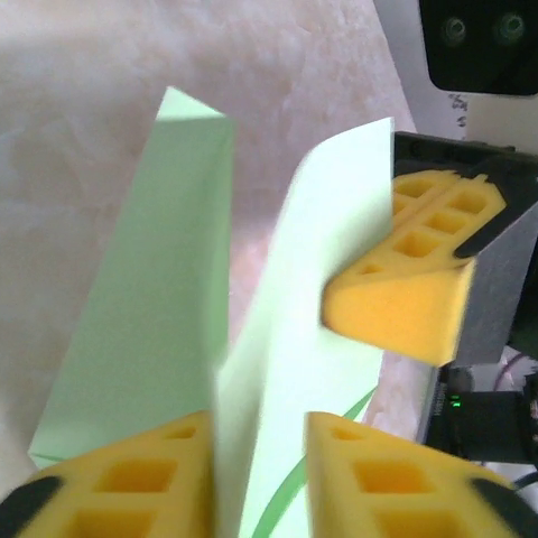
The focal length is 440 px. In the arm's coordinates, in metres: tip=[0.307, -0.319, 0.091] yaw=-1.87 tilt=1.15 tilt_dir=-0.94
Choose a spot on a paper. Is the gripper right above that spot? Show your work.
Paper: pixel (288, 369)
Spot straight below the gripper: (107, 434)
Error right in the image ≈ 0.014 m
Error up in the image ≈ 0.016 m
Image right, in the arm's axes = (cos(yaw), sin(yaw)) = (cos(-1.87), sin(-1.87)) = (-0.295, -0.956)
Image up, in the arm's axes = (-sin(yaw), cos(yaw)) = (0.956, -0.295)
Move = error right * image right + error up * image up = 0.014 * (-0.295, -0.956) + 0.016 * (0.956, -0.295) = (0.011, -0.018) m
Goal = tip + move = (0.307, -0.319) + (0.011, -0.018) = (0.318, -0.337) m
Distance to move = sqrt(0.011^2 + (-0.018)^2) = 0.021 m
Lined up (within 0.02 m)? 0.021 >= 0.02, so no
